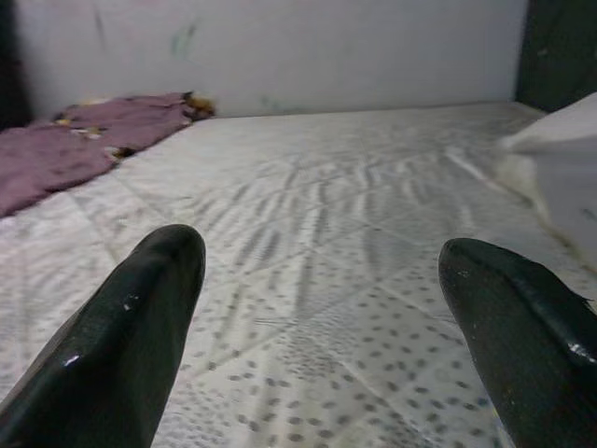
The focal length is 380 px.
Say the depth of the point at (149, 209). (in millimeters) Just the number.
638
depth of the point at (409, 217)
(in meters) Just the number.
0.538
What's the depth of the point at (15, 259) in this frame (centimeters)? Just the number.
50.6
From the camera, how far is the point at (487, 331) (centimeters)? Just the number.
8.0
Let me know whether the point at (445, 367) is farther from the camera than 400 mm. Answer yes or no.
no
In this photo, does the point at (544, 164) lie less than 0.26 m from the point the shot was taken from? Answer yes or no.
no
